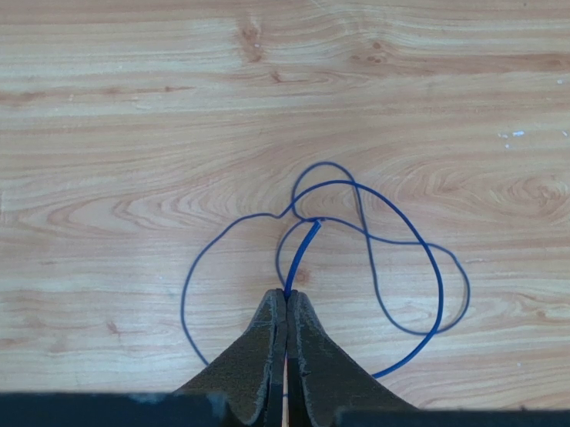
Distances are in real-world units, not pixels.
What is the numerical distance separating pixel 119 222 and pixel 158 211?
28 mm

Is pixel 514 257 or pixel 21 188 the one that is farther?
pixel 514 257

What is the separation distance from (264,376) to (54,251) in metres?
0.295

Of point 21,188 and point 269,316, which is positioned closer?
point 269,316

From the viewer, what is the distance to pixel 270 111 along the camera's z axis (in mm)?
359

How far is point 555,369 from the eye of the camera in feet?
1.197

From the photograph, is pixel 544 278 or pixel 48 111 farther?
pixel 544 278

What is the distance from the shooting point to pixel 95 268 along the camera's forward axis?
338 millimetres

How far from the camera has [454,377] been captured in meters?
0.356

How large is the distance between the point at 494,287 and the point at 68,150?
319 millimetres

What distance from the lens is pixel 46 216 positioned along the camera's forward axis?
0.337m

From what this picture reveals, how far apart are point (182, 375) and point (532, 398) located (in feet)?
0.846

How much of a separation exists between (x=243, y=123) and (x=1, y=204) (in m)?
0.172

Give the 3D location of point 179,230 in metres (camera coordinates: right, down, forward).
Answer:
(-0.073, 0.012, 0.346)

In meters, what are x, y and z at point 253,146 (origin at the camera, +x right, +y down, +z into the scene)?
(-0.022, -0.047, 0.356)

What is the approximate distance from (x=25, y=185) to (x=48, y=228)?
0.107 ft

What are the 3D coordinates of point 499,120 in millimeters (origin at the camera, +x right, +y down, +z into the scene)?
(161, -70, 377)

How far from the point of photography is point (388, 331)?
354 millimetres

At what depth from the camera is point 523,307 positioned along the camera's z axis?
36.6 centimetres

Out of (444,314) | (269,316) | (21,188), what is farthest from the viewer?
(444,314)

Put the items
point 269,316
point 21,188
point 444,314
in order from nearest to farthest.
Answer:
point 269,316
point 21,188
point 444,314

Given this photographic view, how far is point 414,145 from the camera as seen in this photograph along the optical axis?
1.208 ft

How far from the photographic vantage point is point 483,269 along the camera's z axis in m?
0.366
